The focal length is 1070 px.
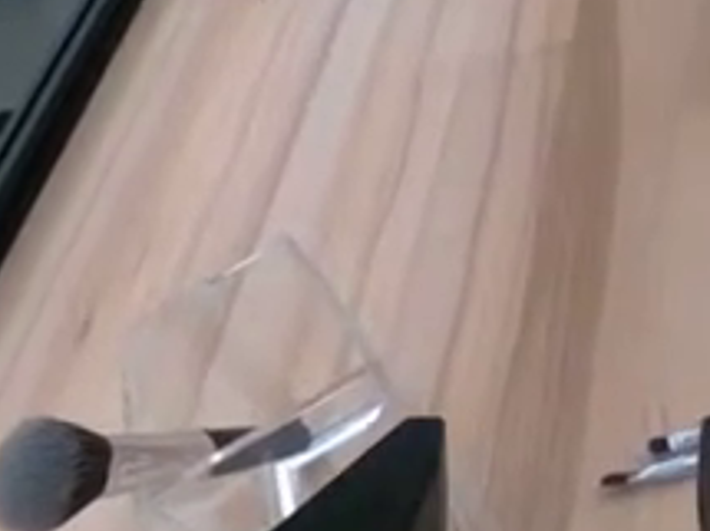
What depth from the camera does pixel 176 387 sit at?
39.6 cm

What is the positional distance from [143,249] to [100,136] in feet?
0.300

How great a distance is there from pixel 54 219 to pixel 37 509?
29.1 centimetres

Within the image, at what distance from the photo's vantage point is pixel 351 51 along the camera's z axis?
0.480 m

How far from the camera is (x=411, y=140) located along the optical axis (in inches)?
16.81

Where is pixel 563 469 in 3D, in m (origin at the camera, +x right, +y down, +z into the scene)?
(0.061, 0.060, 0.307)

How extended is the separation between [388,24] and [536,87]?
0.095m

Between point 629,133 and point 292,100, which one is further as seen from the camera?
point 292,100

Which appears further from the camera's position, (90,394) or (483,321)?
(90,394)

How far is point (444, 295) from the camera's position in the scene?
1.212 ft

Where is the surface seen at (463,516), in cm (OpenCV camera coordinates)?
(3.3, 7.4, 31.2)

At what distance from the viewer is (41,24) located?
2.572 meters

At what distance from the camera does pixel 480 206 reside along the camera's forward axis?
38.8 cm

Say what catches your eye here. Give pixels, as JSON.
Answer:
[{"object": "clear cup", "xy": [282, 390]}]

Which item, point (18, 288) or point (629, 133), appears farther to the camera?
point (18, 288)

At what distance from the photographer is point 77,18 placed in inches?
22.51

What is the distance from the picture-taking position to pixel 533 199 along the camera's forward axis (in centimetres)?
37.8

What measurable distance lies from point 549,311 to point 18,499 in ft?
0.601
